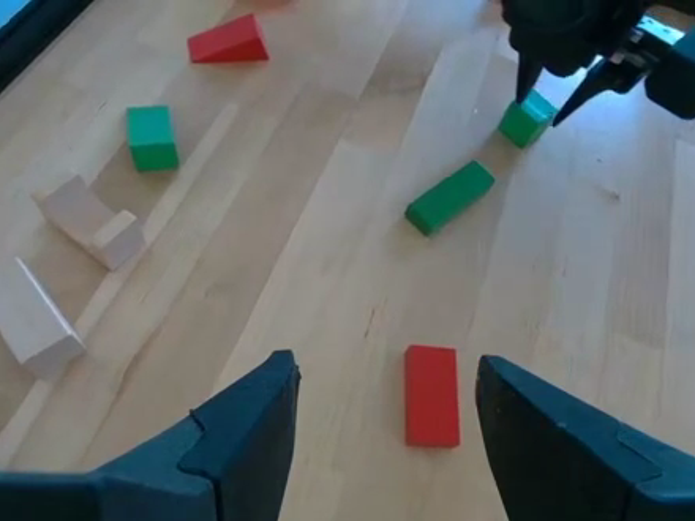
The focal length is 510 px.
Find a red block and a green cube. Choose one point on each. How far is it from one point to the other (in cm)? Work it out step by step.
Red block: at (430, 362), depth ≈ 32.9 cm
Green cube: at (150, 125), depth ≈ 36.9 cm
Offset across the image ≈ 25.6 cm
Depth offset = 36.9 - 32.9 = 4.0 cm
Straight-line distance = √(offset across the image² + depth offset²) = √(25.6² + 4.0²) = 25.9 cm
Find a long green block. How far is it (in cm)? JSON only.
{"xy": [438, 206], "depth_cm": 38.5}
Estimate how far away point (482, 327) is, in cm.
35.8
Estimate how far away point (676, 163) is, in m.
0.470
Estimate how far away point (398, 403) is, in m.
0.324
